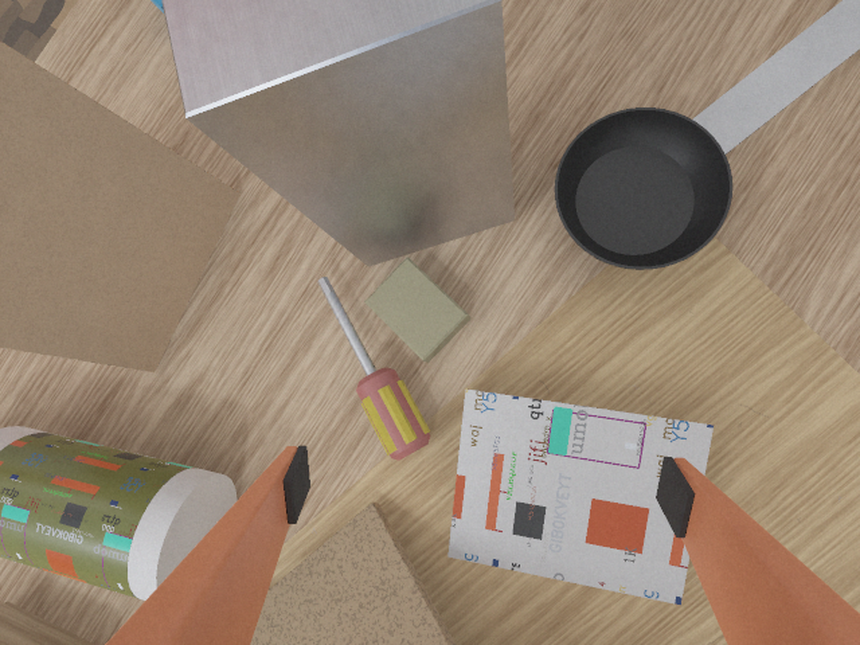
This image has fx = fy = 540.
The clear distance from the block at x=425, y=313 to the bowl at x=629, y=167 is 6.4cm.
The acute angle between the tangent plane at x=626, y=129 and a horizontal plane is 57 deg.
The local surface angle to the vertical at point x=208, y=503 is 0 deg.
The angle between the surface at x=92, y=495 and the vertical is 58 deg.
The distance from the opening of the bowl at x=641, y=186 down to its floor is 1.8cm.
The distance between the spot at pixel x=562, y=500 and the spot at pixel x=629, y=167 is 17.5cm.
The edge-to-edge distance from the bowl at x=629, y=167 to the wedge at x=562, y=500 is 6.8cm.
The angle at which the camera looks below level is 77 deg.
